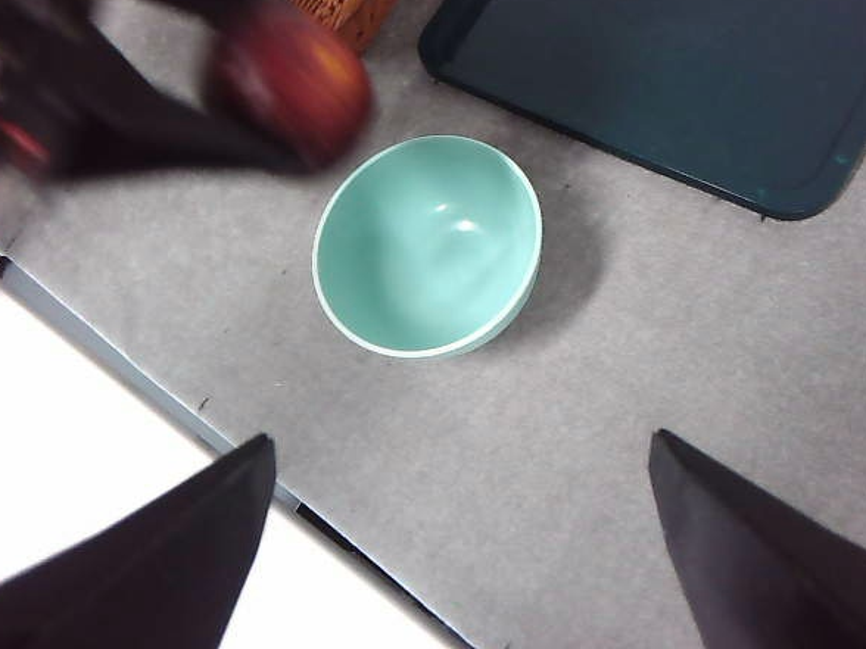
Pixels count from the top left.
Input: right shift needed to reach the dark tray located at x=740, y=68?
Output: yes
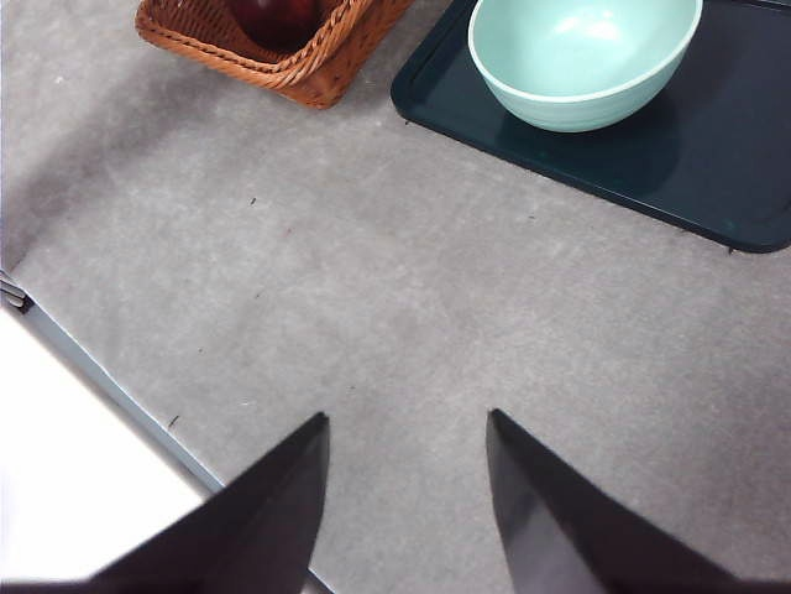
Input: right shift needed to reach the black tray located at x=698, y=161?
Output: yes
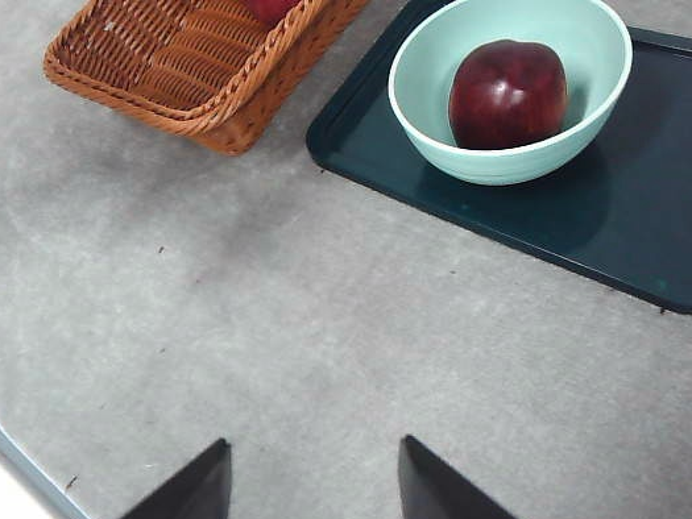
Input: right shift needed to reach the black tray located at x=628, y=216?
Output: yes
